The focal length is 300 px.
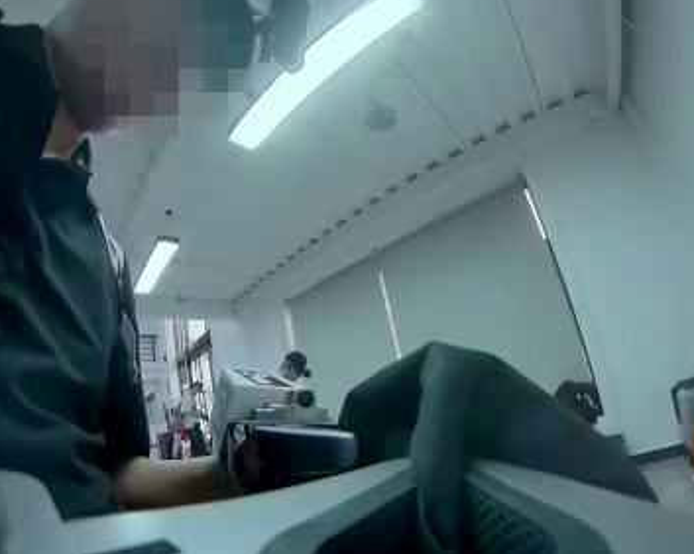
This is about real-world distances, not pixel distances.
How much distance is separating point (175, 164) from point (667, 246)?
333.1 centimetres

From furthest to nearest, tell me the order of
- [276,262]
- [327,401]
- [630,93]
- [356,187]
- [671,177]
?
[276,262] → [327,401] → [356,187] → [630,93] → [671,177]

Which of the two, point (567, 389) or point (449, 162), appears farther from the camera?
point (449, 162)

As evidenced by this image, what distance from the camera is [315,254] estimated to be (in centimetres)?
339.1

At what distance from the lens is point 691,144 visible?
88.0 cm

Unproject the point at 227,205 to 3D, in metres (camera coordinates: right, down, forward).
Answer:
(-1.029, -0.609, 2.599)

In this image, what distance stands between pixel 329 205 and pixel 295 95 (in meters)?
1.53

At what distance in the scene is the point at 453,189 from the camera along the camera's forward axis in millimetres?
2396

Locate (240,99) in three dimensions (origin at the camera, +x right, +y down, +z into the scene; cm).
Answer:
(-65.8, -102.8, 168.7)

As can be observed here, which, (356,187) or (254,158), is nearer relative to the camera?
(254,158)

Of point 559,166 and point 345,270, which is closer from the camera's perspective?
point 559,166

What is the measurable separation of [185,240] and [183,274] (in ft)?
2.51

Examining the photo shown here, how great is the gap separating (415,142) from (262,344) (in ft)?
10.49

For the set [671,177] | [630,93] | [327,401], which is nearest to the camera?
[671,177]

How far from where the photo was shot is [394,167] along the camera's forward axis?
247.4 cm

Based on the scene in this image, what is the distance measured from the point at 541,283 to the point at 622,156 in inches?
44.97

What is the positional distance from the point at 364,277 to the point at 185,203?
1.79 metres

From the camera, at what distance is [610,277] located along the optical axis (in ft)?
4.72

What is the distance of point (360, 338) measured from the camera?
309.8 centimetres

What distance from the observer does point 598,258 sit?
151.4 centimetres

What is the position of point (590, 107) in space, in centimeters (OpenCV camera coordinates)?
(169.3, -136.2, 160.2)

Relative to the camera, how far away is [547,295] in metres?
1.86

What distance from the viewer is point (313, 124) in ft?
6.44
